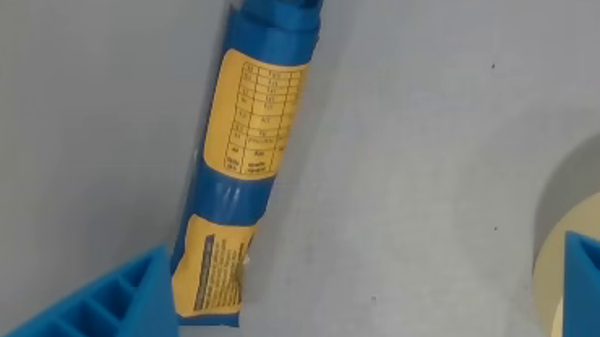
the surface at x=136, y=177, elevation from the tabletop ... 0 millimeters
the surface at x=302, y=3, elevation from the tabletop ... 22 millimeters
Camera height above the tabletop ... 393 millimeters
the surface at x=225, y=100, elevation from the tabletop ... 28 millimeters
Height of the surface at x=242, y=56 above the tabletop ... 32 millimeters
